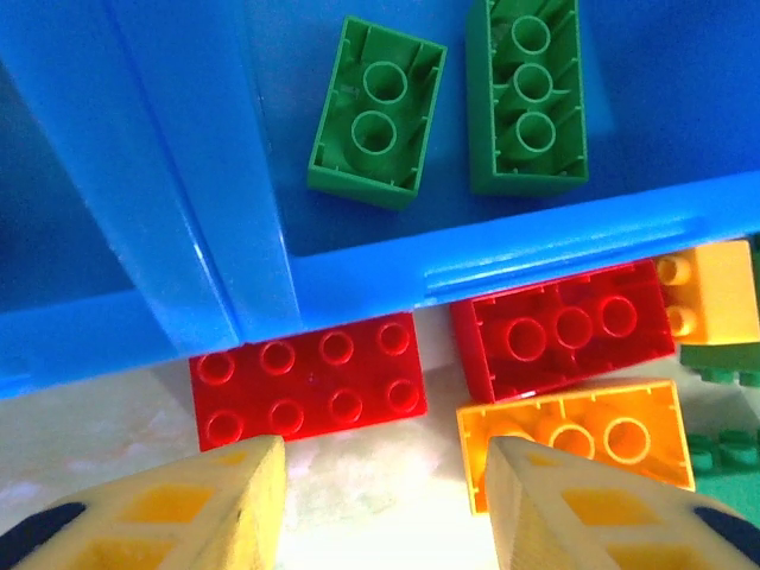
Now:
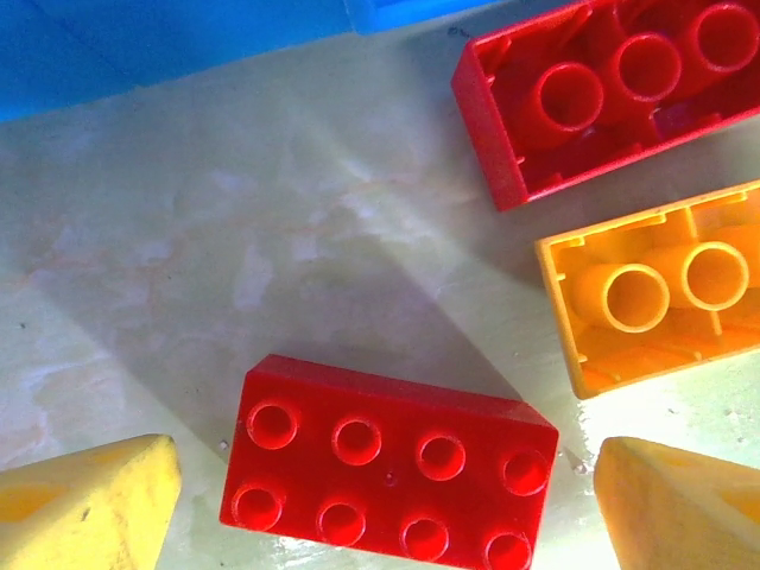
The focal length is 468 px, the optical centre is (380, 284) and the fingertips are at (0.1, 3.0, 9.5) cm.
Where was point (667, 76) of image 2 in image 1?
[584, 335]
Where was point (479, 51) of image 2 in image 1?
[475, 305]
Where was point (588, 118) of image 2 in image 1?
[535, 354]
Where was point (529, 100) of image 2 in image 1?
[501, 337]
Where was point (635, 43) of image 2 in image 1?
[568, 311]
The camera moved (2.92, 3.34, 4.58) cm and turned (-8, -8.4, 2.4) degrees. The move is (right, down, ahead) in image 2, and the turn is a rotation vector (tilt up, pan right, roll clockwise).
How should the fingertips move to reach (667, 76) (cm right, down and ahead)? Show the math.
Match in image 1: (584, 335)
Lens distortion: small
Corrected for the turn = (584, 335) rotated by (8, 8.4, -2.4) degrees = (672, 260)
Shift in y = 260 - 76 = 184 px
Pixels from centre = 260 - 284 = -24 px
Depth = (focal length * move down - pixels from centre * move ahead) / shift = (468 * 3.34 - (-24) * 4.58) / 184 = (1563.12 - (-109.92)) / 184 = 1673.04 / 184 = 9.1 cm
Right of the camera = (x - centre x) * depth / focal length = (667 - 380) * 9.1 / 468 = 5.6 cm
Down from the camera = (y - centre y) * depth / focal length = (76 - 284) * 9.1 / 468 = -4.0 cm
Offset = (right, down, depth) - fingertips = (5.6, -4.0, 9.1) - (0.1, 3.0, 9.5) = (5.5, -7.0, -0.4) cm
Would the fingertips close on that exact spot? no
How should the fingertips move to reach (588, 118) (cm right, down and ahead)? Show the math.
Match in image 1: (535, 354)
Lens distortion: small
Corrected for the turn = (535, 354) rotated by (8, 8.4, -2.4) degrees = (615, 282)
Shift in y = 282 - 118 = 164 px
Pixels from centre = 282 - 284 = -2 px
Depth = (focal length * move down - pixels from centre * move ahead) / shift = (468 * 3.34 - (-2) * 4.58) / 164 = (1563.12 - (-9.16)) / 164 = 1572.28 / 164 = 9.6 cm
Right of the camera = (x - centre x) * depth / focal length = (588 - 380) * 9.6 / 468 = 4.3 cm
Down from the camera = (y - centre y) * depth / focal length = (118 - 284) * 9.6 / 468 = -3.4 cm
Offset = (right, down, depth) - fingertips = (4.3, -3.4, 9.6) - (0.1, 3.0, 9.5) = (4.2, -6.4, 0.1) cm
Would the fingertips close on that exact spot? no
